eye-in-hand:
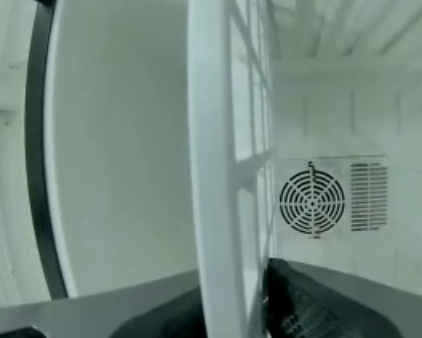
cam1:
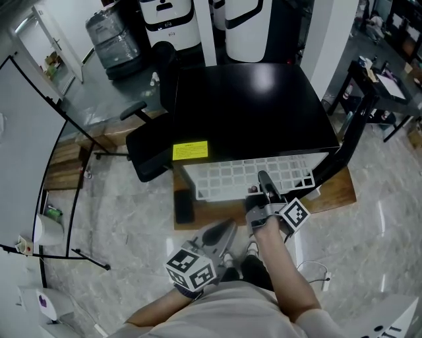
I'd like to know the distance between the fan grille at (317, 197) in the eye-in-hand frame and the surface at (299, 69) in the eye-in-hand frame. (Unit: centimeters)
Roughly 15.9 cm in a straight line.
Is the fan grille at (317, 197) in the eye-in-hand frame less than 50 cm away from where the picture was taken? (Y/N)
Y
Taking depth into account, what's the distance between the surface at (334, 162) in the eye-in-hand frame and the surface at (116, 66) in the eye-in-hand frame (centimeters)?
I get 24.8 cm.
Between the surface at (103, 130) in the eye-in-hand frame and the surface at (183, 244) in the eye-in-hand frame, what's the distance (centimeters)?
They're about 13.4 cm apart.
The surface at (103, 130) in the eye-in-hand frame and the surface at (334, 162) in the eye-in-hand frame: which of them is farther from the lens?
The surface at (334, 162) in the eye-in-hand frame is the farther one.
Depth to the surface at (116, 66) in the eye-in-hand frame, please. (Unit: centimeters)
About 16.0 cm from the camera.
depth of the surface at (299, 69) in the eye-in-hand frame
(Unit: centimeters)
Maybe 26.0 cm.
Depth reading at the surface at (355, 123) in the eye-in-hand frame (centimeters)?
That's 25.0 cm.
